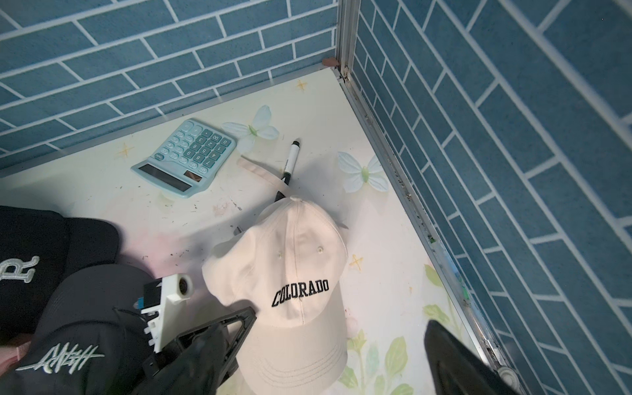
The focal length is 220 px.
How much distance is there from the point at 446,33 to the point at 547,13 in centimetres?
11.3

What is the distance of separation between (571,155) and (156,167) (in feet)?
1.853

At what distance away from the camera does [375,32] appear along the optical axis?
0.422 meters

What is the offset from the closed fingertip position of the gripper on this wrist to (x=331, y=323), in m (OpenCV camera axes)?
(0.018, 0.119, 0.244)

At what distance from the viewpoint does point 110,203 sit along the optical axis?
16.36 inches

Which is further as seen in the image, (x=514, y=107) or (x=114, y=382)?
(x=114, y=382)

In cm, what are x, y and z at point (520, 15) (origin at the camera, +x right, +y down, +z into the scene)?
(18.6, -16.3, 20.5)

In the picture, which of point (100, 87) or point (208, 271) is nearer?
point (208, 271)

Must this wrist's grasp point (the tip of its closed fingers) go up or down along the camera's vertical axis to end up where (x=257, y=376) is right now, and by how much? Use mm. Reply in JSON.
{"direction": "down", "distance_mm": 174}

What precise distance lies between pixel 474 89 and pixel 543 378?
383 mm

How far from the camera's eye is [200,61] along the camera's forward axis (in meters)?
0.435

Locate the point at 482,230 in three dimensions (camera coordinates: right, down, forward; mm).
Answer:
(243, 35, 330)

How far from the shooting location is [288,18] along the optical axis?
1.394 ft

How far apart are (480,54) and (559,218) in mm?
184

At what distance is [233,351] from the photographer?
0.245m

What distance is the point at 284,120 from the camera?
1.563 ft

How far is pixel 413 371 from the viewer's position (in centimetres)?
33.5

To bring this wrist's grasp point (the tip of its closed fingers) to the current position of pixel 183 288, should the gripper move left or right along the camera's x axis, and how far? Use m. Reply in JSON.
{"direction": "left", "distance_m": 0.170}

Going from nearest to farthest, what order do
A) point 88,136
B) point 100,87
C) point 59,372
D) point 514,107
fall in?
1. point 514,107
2. point 59,372
3. point 100,87
4. point 88,136

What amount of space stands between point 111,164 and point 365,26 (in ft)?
1.873

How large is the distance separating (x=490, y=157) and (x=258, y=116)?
1.369ft

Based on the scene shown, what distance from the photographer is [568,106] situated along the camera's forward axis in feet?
0.629

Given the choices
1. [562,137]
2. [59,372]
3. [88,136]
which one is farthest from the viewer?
[88,136]

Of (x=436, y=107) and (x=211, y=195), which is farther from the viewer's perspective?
(x=211, y=195)

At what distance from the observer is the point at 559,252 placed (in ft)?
0.775

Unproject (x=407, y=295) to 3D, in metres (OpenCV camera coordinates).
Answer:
(0.146, 0.140, 0.368)

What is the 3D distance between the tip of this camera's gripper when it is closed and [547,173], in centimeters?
27.4
